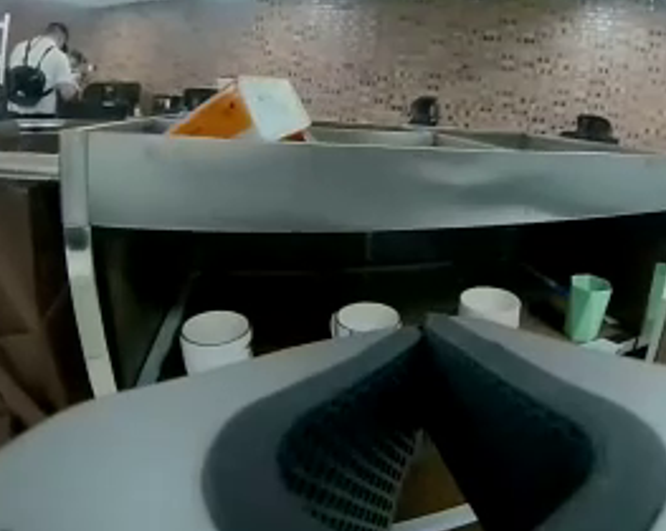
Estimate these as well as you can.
Along the viewing direction, how far away is point (609, 44)?
1: 1011.0 centimetres
2: 512.0 centimetres
3: 131.3 centimetres
4: 259.3 centimetres
-> 4
Tell me how far into the scene point (659, 168) sits, measured from the camera.
1: 38.2 centimetres
2: 61.2 centimetres
-> 1
Of point (110, 380) and point (391, 34), which sits deeper in the scene?
1: point (391, 34)
2: point (110, 380)
-> 1
Depth estimate for point (601, 163), please.
1: 63.8 centimetres
2: 36.0 centimetres
3: 20.3 centimetres
-> 2
depth of point (89, 254)
1: 50.9 centimetres
2: 32.7 centimetres
-> 2
